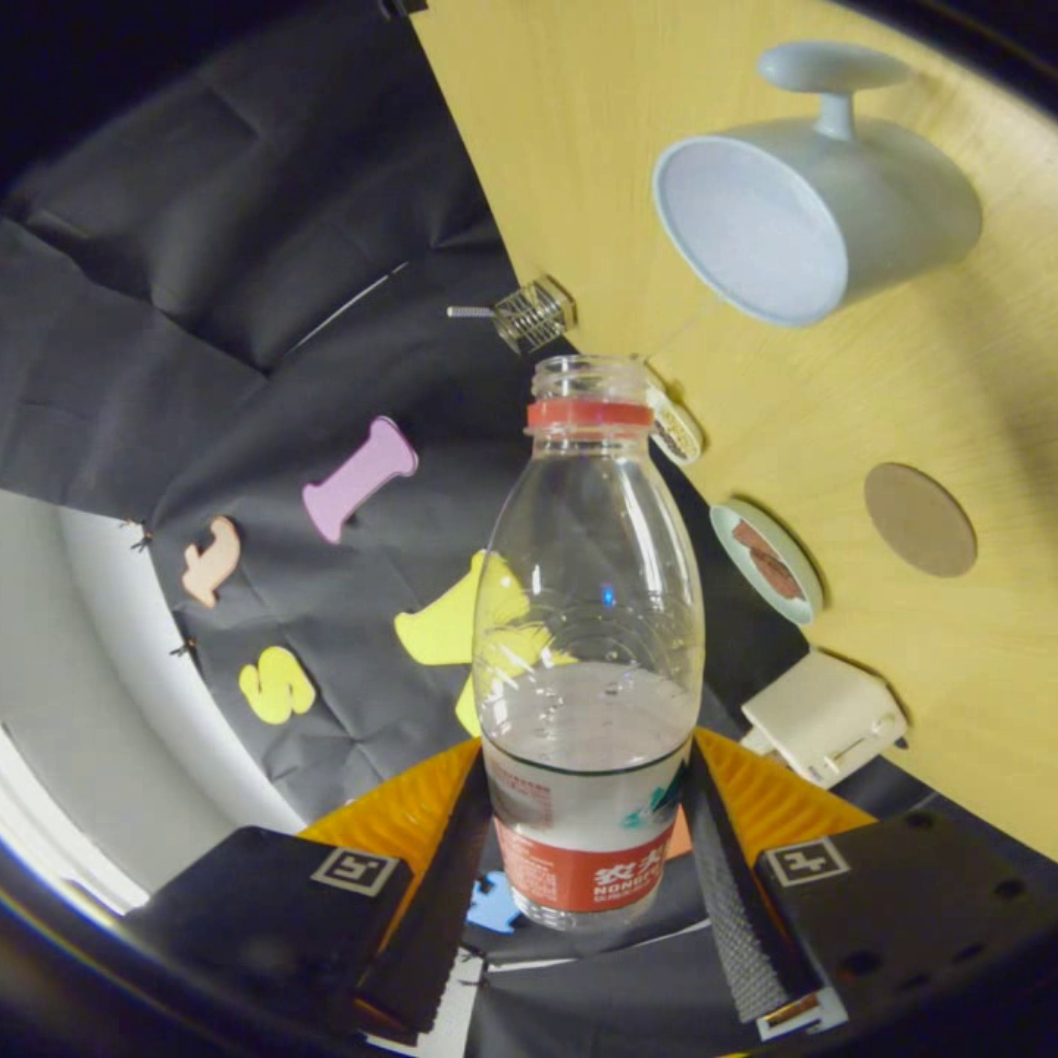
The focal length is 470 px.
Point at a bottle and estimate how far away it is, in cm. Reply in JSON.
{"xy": [588, 600], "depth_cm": 10.1}
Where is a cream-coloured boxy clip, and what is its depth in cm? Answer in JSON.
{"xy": [823, 714], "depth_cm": 50.1}
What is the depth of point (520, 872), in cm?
11.0
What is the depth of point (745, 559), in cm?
59.9
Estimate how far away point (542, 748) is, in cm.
10.0
